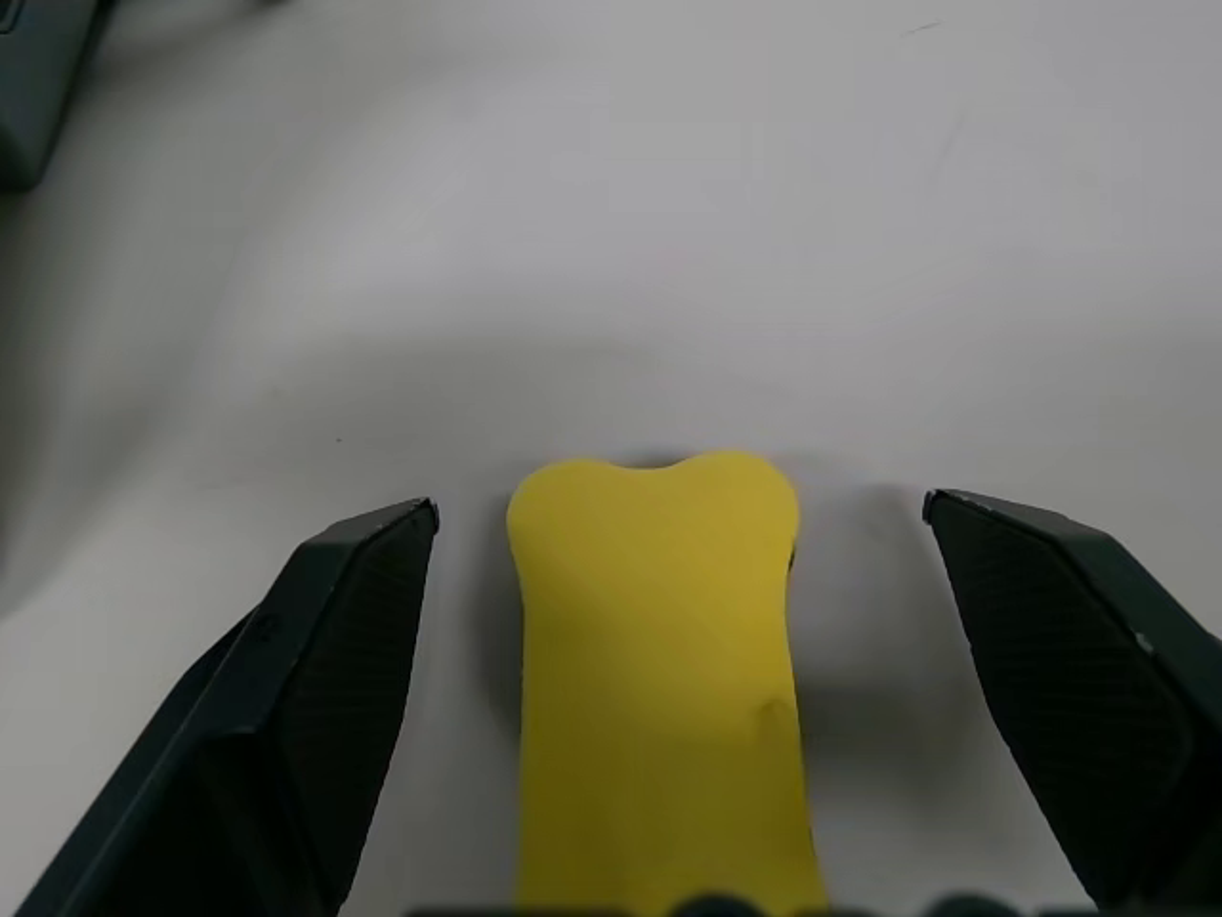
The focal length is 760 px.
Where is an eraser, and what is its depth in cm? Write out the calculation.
Location: (657, 669)
Edge pixels: (522, 689), (793, 683)
Size in pixels = sqrt((793 - 522)**2 + (689 - 683)**2) = 271 px
True size ~ 3.1 cm
Distance = focal length * true size / size in pixels = 760 * 3.1 / 271 = 8.7 cm
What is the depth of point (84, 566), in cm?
11.3
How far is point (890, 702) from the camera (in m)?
0.098
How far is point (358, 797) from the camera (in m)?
0.073
